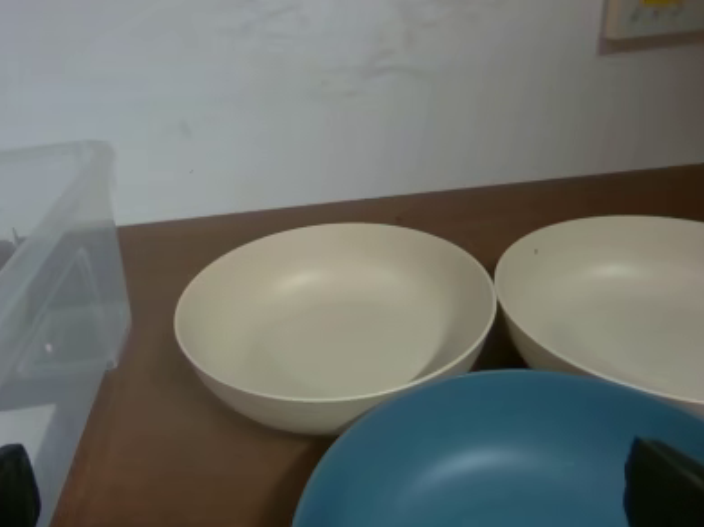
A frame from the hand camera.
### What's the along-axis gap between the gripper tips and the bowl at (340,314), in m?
0.310 m.

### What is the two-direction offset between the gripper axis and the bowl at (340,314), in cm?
Move the gripper 1.6 cm to the right and 14.7 cm down.

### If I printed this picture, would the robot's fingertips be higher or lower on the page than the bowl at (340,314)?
The robot's fingertips are lower in the picture.

